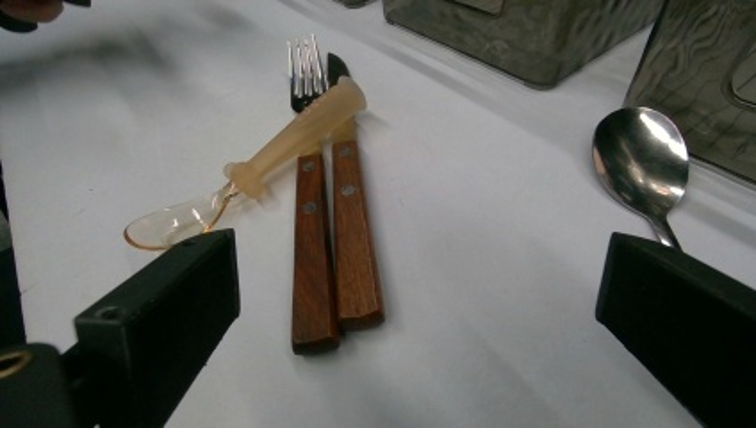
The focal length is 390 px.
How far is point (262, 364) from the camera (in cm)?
13.4
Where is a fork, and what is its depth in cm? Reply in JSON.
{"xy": [316, 337], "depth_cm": 12.8}
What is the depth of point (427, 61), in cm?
25.0
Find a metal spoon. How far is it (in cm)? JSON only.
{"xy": [639, 143], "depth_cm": 16.1}
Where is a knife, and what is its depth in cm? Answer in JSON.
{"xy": [357, 280], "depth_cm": 13.9}
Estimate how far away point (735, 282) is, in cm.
6.7
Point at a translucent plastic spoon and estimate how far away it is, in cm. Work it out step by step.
Position in the image: (188, 218)
Endpoints: (141, 246), (363, 94)
Span in the image = √((363 − 141)² + (246 − 94)²) = 269 px
Real span ≈ 12.8 cm
Depth = focal length × real span / span in the image = 390 × 12.8 / 269 = 18.6 cm
